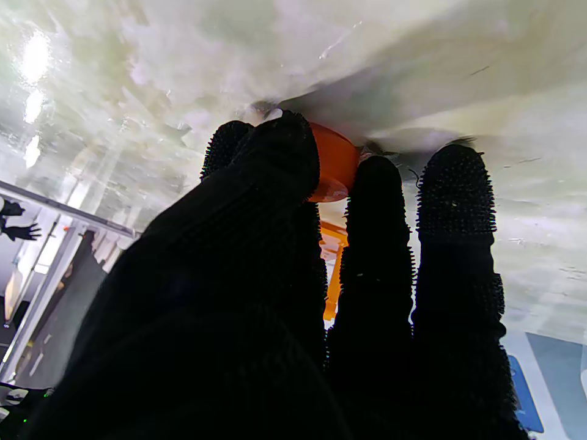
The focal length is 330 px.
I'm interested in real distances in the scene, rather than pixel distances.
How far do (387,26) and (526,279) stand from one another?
19.3cm

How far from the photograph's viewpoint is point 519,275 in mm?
194

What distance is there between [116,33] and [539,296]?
275mm

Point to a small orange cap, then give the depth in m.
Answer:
(335,163), 0.110 m

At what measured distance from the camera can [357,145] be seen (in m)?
0.12

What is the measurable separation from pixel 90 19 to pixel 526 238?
0.577 ft

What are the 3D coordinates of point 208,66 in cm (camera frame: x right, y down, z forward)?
(-2.5, -4.4, 9.6)

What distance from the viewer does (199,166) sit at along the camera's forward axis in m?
0.18

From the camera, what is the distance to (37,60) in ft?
0.41

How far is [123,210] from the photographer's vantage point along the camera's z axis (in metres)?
0.49

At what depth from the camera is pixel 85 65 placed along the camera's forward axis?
11.7cm

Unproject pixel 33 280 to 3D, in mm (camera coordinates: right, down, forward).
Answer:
(-2764, 647, 3487)

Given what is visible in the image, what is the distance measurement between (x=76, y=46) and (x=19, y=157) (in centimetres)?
32.7

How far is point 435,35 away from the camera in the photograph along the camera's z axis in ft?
0.21

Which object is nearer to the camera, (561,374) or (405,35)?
(405,35)

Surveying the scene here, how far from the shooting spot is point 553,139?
0.271 ft

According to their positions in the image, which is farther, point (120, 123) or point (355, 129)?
point (120, 123)

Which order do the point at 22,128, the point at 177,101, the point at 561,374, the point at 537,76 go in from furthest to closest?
the point at 561,374 → the point at 22,128 → the point at 177,101 → the point at 537,76
